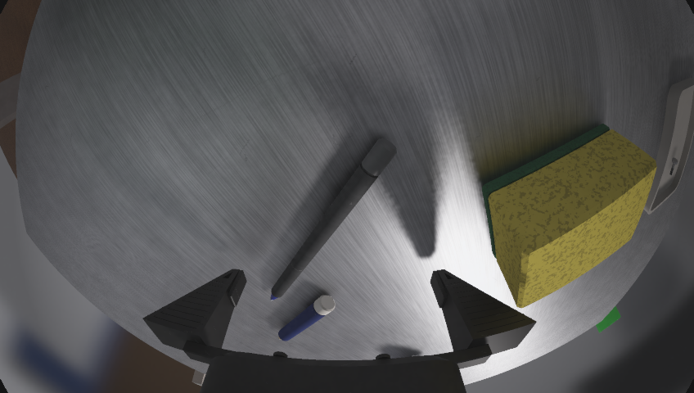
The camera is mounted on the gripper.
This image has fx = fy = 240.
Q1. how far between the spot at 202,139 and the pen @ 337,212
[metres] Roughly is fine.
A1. ~0.06 metres

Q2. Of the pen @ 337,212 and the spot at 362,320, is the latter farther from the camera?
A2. Yes

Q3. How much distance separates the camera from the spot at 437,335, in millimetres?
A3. 196 millimetres.

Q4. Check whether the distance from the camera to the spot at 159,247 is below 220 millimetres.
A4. Yes

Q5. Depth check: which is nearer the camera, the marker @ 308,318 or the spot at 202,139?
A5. The spot at 202,139.

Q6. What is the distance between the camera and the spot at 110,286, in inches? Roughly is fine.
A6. I'd estimate 7 inches.

